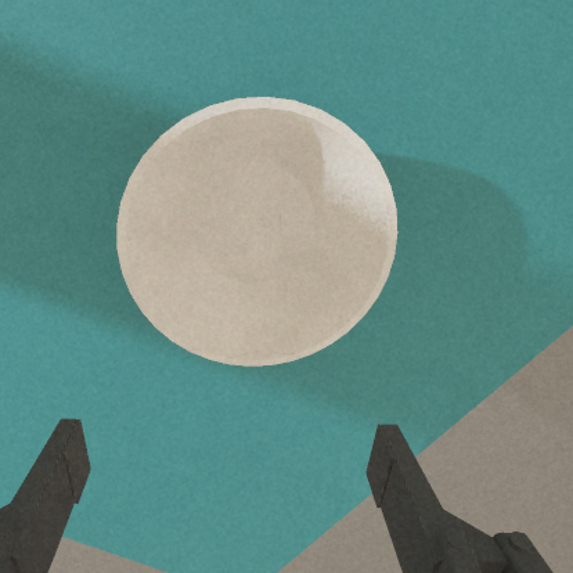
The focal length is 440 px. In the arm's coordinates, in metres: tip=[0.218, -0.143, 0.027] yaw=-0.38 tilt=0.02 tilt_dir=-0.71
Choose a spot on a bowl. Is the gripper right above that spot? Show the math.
Bowl: at (256, 231)
Where the gripper would land: (229, 327)
Gap right in the image ~ 0.011 m
Gap up in the image ~ 0.048 m
Image right, in the arm's axes = (cos(yaw), sin(yaw)) = (cos(-0.38), sin(-0.38)) = (0.929, -0.371)
Image up, in the arm's axes = (-sin(yaw), cos(yaw)) = (0.371, 0.929)
Move = gap right * image right + gap up * image up = 0.011 * (0.929, -0.371) + 0.048 * (0.371, 0.929) = (0.028, 0.041) m
Goal = tip + move = (0.218, -0.143) + (0.028, 0.041) = (0.246, -0.102) m
Distance to move = sqrt(0.028**2 + 0.041**2) = 0.050 m
Lined up (within 0.02 m)? 0.050 >= 0.02, so no
